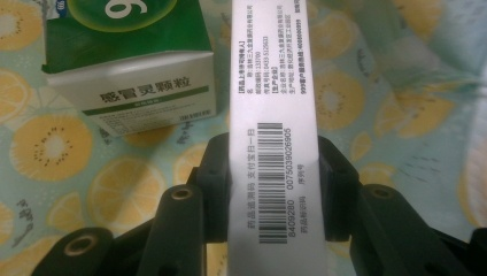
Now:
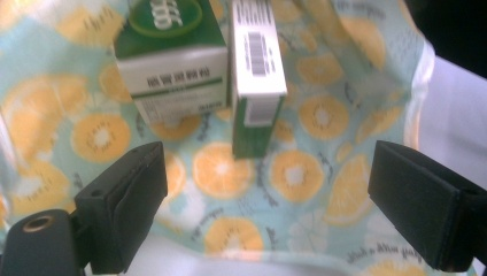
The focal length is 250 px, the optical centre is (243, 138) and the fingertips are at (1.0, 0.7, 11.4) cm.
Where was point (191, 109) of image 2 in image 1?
[170, 120]
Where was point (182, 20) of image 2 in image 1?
[146, 3]
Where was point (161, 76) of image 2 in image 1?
[120, 91]
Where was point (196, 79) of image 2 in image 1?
[172, 91]
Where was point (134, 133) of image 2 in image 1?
[98, 140]
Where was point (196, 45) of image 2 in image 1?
[169, 52]
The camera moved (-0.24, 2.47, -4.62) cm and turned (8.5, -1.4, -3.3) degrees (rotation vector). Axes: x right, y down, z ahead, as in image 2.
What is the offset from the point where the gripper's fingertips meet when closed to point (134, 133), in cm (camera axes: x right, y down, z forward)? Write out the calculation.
Same point in image 1: (98, 140)
Lens distortion: small
Corrected for the turn = (98, 140) rotated by (-8.5, 1.4, 3.3) degrees = (104, 169)
Disparity in y = 169 - 133 = 36 px
Pixels from centre = 169 - 138 = 31 px
Depth = (focal length * move down - pixels from centre * move ahead) / disparity = (250 * 2.47 - 31 * (-4.62)) / 36 = (617.5 - (-143.22)) / 36 = 760.72 / 36 = 21.1 cm
Right of the camera = (x - centre x) * depth / focal length = (134 - 243) * 21.1 / 250 = -9.2 cm
Down from the camera = (y - centre y) * depth / focal length = (133 - 138) * 21.1 / 250 = -0.4 cm
From the fingertips = (right, down, depth) - fingertips = (-9.2, -0.4, 21.1) - (1.0, 0.7, 11.4) = (-10.2, -1.1, 9.7) cm
Between the fingers? no
